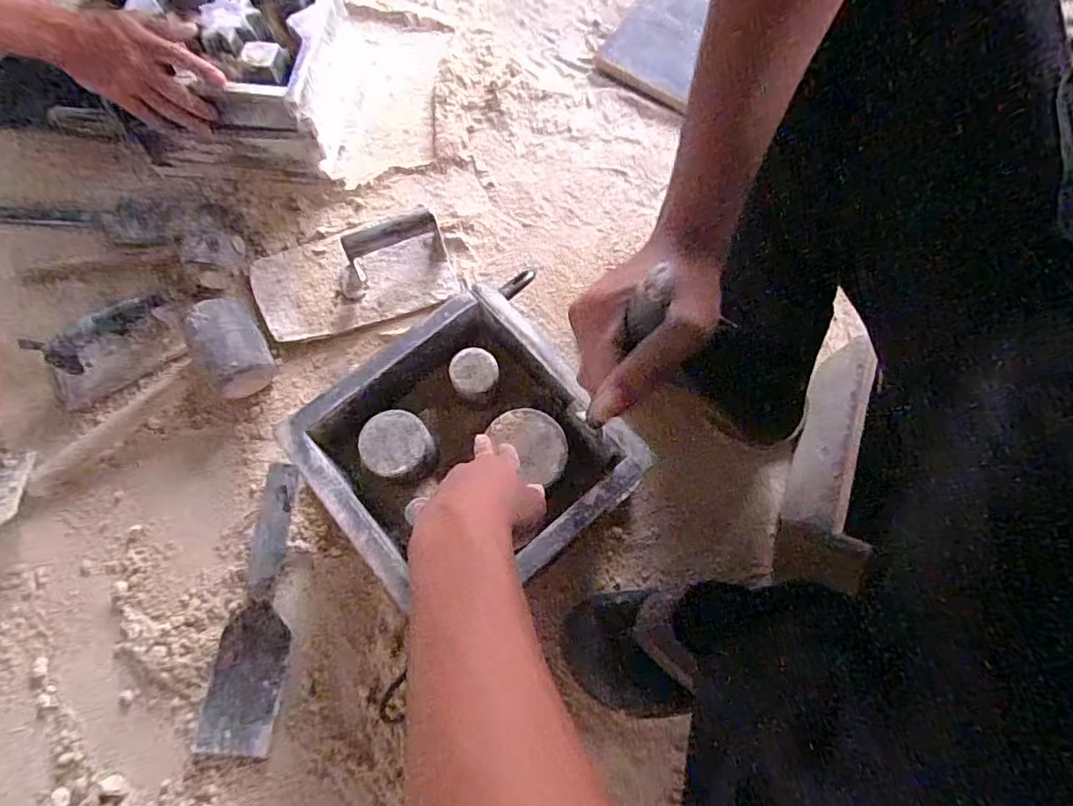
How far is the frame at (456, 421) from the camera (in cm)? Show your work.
Edges: (348, 540), (573, 375)
True size ≈ 25.7 cm
Size in pixels = sqrt((573 - 348)^2 + (540 - 375)^2) = 279 px
Focal length ≈ 550 px
Distance from the camera = focal length * true size / size in pixels = 550 * 25.7 / 279 = 50.7 cm
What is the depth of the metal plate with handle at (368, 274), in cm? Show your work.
Edges: (258, 310), (447, 251)
True size ≈ 22.7 cm
Size in pixels = sqrt((447 - 258)^2 + (310 - 251)^2) = 198 px
Distance from the camera = focal length * true size / size in pixels = 550 * 22.7 / 198 = 63.1 cm
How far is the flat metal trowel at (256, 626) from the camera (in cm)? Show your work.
Edges: (290, 463), (225, 756)
True size ≈ 29.1 cm
Size in pixels = sqrt((290 - 225)^2 + (756 - 463)^2) = 300 px
Distance from the camera = focal length * true size / size in pixels = 550 * 29.1 / 300 = 53.4 cm
